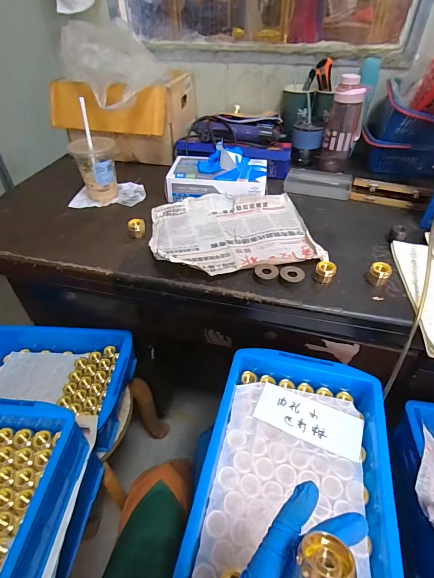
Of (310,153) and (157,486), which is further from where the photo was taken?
(310,153)

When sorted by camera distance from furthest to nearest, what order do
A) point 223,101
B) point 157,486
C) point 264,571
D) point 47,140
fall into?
point 47,140 → point 223,101 → point 157,486 → point 264,571

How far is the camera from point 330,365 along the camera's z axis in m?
0.545

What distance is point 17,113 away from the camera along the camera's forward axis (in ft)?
4.138

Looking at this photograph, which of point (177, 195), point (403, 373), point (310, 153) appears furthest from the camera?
point (310, 153)

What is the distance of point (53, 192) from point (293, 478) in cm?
74.3

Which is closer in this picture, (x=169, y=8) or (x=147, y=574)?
(x=147, y=574)

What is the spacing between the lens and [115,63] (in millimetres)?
719

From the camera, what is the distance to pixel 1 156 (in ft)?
4.214

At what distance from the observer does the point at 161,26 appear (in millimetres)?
894

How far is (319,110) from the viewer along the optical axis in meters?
0.868

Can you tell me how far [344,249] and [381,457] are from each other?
1.137 ft

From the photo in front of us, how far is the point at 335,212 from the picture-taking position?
70.5 centimetres

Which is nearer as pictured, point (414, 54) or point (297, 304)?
point (297, 304)

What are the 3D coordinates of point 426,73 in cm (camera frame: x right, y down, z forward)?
(46.0, -47.4, 71.7)

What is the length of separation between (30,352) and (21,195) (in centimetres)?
35.5

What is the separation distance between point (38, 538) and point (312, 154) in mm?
969

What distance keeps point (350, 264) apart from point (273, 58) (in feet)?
2.117

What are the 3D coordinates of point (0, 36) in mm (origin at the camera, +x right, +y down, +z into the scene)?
(-720, -841, 1082)

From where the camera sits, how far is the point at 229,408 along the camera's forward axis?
19.98 inches

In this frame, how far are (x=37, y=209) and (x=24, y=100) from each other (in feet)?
2.784

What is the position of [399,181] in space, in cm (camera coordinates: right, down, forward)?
(47.0, -27.8, 83.9)

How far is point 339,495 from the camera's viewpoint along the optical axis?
0.442m
